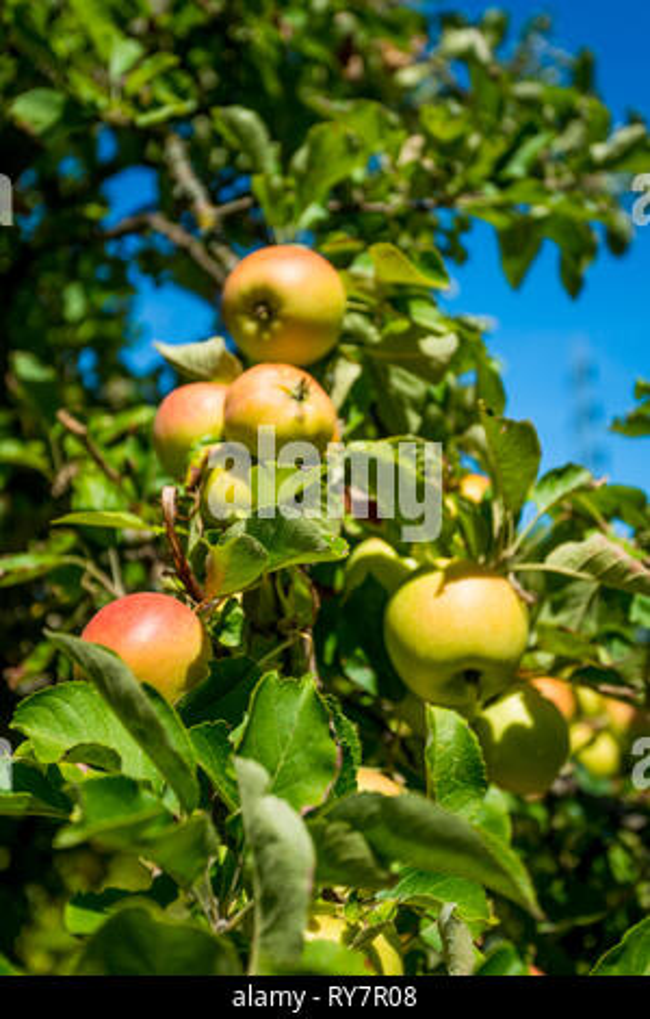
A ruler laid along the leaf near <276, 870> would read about 7 cm.
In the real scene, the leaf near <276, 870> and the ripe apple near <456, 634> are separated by 26 cm, point to point.
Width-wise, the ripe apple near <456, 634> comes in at 8 cm.
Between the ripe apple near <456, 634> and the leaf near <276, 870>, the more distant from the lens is the ripe apple.
